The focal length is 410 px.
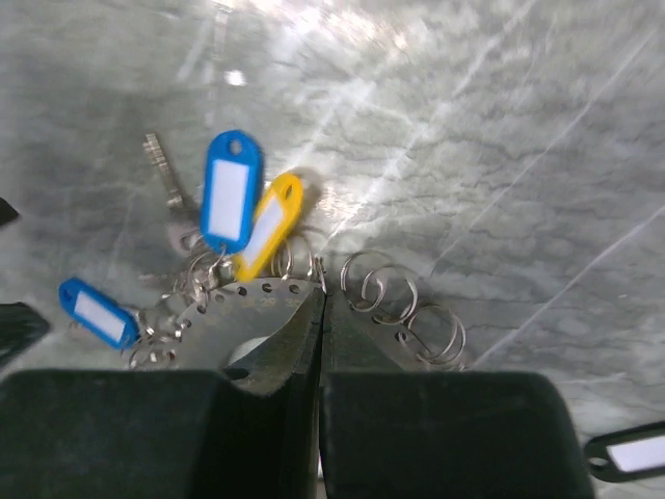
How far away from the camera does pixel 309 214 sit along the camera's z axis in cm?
15.9

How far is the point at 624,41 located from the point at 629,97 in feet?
0.051

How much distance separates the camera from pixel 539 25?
119mm

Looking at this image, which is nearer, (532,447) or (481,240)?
(532,447)

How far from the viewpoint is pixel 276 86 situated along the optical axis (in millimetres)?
145

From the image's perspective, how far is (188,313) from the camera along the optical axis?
18.7cm

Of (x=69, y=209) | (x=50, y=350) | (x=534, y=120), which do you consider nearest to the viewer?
(x=534, y=120)

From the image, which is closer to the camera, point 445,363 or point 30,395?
point 30,395

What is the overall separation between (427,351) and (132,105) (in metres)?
0.155

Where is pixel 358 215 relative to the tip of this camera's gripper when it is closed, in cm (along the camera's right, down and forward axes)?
(1.2, -3.0, 0.4)

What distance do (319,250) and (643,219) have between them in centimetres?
11.1

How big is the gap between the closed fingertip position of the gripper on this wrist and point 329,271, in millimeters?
17

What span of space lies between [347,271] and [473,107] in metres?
0.074

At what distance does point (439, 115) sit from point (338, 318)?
7.5 cm

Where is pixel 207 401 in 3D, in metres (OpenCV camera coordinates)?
(-0.011, 0.013, 0.033)

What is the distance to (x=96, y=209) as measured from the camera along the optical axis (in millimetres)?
185

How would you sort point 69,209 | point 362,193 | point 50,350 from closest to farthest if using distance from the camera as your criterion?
1. point 362,193
2. point 69,209
3. point 50,350

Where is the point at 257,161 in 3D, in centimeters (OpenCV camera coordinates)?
(-3.1, -3.2, 15.3)

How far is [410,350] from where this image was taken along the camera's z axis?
0.546 ft

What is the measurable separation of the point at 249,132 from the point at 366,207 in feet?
0.171

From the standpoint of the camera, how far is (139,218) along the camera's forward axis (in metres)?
0.180

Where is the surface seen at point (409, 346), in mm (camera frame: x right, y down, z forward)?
(28, 40, 166)

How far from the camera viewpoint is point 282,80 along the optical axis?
0.473 ft

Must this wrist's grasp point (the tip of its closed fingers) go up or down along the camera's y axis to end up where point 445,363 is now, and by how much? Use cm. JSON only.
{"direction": "down", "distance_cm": 2.8}

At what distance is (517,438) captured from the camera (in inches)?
1.20

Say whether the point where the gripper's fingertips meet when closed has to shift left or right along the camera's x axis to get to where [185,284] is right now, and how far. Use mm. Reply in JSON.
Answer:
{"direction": "left", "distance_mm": 65}

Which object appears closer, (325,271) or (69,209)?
(325,271)
